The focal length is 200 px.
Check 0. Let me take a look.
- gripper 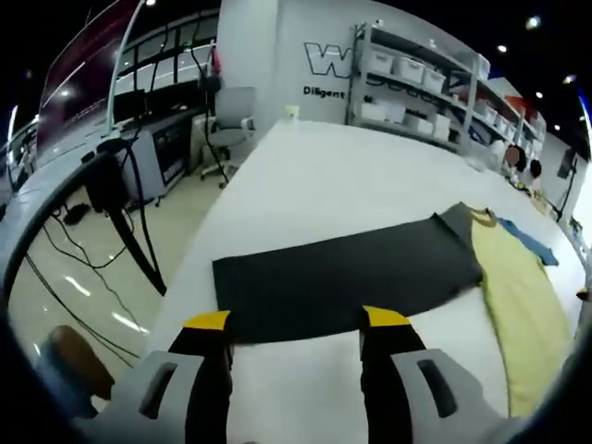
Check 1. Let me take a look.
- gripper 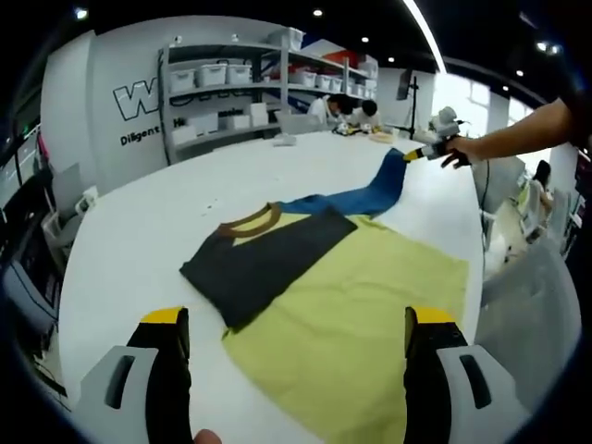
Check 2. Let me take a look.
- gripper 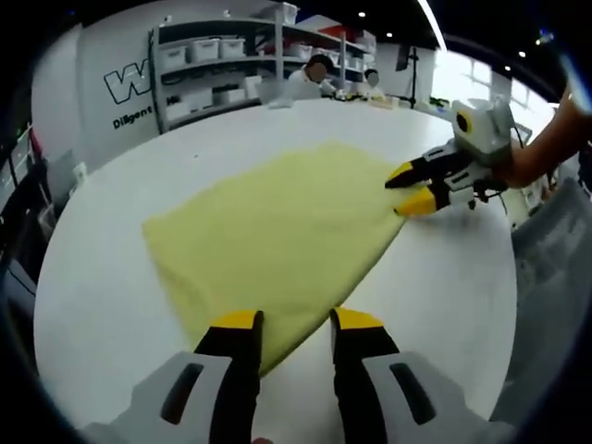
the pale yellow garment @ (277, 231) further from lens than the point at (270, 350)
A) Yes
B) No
A
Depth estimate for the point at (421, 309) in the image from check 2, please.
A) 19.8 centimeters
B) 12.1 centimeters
B
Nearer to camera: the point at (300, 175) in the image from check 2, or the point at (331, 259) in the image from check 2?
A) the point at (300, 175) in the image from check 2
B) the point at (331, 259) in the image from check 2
B
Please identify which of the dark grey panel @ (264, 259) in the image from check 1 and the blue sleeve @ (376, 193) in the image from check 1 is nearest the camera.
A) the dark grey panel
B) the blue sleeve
A
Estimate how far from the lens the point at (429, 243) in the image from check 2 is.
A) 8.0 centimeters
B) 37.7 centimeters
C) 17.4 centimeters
C
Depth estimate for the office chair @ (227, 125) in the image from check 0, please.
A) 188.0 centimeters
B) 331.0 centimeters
A
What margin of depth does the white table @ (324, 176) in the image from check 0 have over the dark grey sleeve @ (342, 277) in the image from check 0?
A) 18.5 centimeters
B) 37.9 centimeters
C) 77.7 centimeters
A
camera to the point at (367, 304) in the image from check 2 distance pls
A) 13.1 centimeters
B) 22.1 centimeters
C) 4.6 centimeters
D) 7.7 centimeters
A
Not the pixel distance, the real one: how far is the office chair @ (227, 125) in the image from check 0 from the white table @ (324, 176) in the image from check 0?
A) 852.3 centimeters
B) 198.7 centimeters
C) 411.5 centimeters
B
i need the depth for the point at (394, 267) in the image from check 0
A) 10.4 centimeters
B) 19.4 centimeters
B
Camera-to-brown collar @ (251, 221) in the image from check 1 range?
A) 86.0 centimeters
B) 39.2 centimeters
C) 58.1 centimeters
B
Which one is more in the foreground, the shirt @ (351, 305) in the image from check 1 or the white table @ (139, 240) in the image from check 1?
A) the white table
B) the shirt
B
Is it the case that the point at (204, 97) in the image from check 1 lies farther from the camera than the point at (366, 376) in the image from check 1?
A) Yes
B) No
A
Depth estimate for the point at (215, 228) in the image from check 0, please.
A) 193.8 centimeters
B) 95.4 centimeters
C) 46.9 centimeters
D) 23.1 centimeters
D
